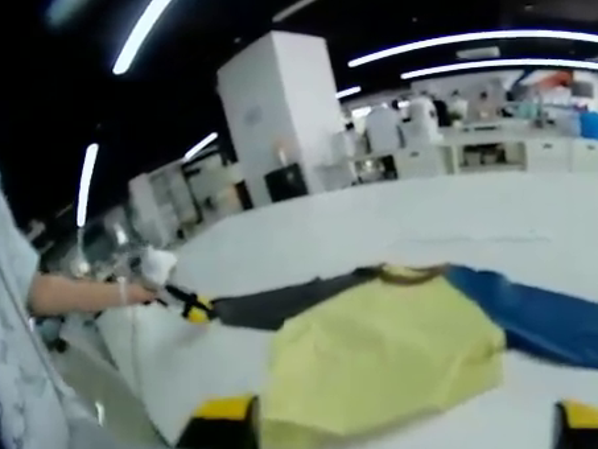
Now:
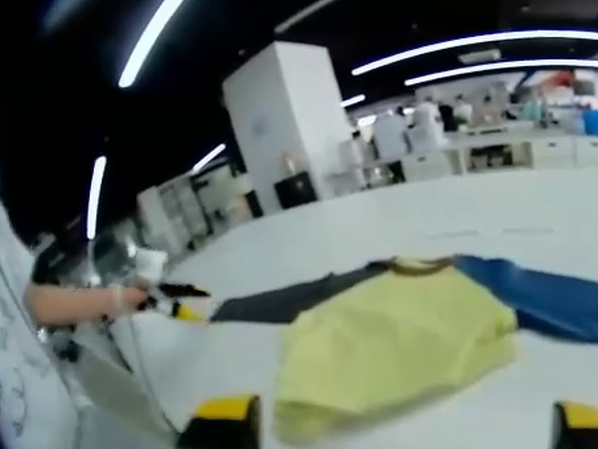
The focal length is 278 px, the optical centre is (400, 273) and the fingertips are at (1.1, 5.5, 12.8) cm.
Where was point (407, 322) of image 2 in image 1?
[394, 337]
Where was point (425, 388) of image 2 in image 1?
[410, 412]
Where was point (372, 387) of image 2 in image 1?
[357, 408]
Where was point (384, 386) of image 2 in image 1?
[369, 407]
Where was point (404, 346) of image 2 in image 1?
[390, 363]
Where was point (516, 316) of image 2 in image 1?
[506, 335]
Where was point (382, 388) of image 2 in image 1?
[366, 410]
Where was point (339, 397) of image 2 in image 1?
[323, 417]
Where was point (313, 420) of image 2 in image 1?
[298, 438]
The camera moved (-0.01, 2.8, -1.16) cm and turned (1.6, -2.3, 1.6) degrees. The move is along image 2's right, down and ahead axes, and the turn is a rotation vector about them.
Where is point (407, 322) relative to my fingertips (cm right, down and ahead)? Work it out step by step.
Match in image 1: (394, 337)
Lens distortion: small
Corrected for the turn = (394, 337) rotated by (-1.6, 2.3, -1.6) degrees = (407, 345)
Parallax in y = 345 - 322 = 23 px
Pixels from centre = 345 - 273 = 72 px
Depth = (focal length * move down - pixels from centre * move ahead) / parallax = (278 * 2.8 - 72 * (-1.16)) / 23 = (778.4 - (-83.52)) / 23 = 861.92 / 23 = 37.5 cm
Right of the camera = (x - centre x) * depth / focal length = (407 - 400) * 37.5 / 278 = 0.9 cm
Down from the camera = (y - centre y) * depth / focal length = (322 - 273) * 37.5 / 278 = 6.6 cm
From the fingertips = (right, down, depth) - fingertips = (0.9, 6.6, 37.5) - (1.1, 5.5, 12.8) = (-0.2, 1.1, 24.7) cm
Between the fingers? no
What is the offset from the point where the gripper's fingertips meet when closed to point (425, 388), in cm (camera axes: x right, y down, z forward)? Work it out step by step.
Match in image 1: (410, 412)
Lens distortion: too large to triangulate
Estimated depth ≈ 25.9 cm
Right of the camera ≈ 2.5 cm
Down from the camera ≈ 11.5 cm
From the fingertips = (right, down, depth) - fingertips = (2.5, 11.5, 25.9) - (1.1, 5.5, 12.8) = (1.4, 6.0, 13.1) cm
Between the fingers? no
